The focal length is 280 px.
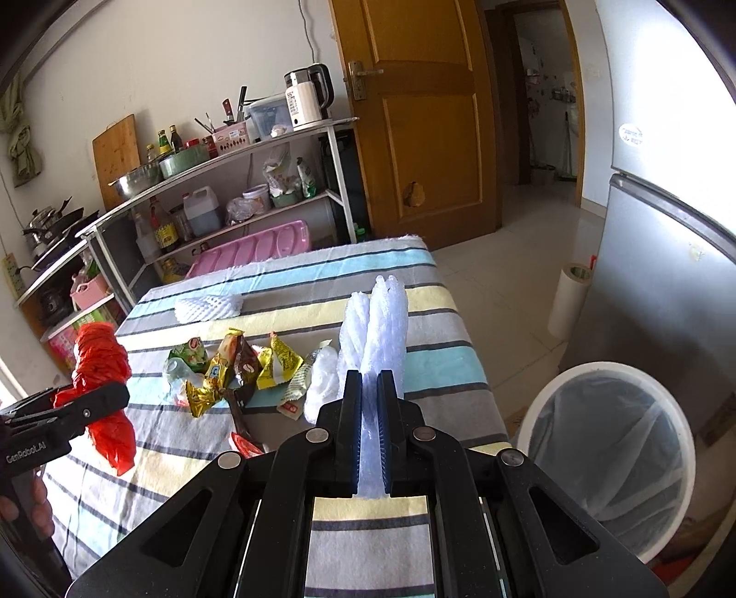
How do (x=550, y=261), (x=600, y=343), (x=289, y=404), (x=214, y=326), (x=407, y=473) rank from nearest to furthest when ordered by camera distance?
(x=407, y=473) → (x=289, y=404) → (x=214, y=326) → (x=600, y=343) → (x=550, y=261)

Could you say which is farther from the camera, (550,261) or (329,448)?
(550,261)

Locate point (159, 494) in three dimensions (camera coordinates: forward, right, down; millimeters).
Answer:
(161, -186, 166)

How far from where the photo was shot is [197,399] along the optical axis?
0.718 ft

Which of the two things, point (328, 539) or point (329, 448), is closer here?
point (329, 448)

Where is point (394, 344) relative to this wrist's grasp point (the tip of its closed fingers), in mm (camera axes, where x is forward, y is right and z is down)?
(9, 13, -19)

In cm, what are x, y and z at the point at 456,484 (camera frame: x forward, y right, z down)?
(5.6, 2.2, 4.2)

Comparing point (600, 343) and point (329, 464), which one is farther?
point (600, 343)

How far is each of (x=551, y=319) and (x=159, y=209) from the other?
5.582ft

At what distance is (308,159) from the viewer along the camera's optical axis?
1.246 metres

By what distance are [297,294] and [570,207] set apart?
242.0 centimetres

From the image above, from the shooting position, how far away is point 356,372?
0.376ft

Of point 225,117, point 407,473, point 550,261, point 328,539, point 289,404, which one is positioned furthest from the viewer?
point 550,261

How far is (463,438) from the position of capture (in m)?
0.185

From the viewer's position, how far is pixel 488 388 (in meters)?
0.221

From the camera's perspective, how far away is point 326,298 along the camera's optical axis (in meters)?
0.355

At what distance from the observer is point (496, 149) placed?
4.003ft

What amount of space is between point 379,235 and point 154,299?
1016 mm

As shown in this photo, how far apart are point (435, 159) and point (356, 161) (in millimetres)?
377

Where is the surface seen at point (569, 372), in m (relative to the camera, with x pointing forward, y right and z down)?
(0.245, 0.221, 0.069)

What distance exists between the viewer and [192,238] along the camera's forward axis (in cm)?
114.7

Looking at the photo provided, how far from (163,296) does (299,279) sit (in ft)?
1.018

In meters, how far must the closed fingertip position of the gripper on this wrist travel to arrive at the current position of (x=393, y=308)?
0.043

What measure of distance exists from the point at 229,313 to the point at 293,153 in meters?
1.124

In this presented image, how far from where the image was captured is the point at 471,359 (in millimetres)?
245

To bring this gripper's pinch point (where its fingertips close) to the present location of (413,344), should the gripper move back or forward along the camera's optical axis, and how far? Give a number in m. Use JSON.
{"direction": "forward", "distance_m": 0.139}

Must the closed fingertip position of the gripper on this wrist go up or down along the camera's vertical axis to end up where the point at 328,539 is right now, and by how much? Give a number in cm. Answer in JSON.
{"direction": "down", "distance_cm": 11.4}
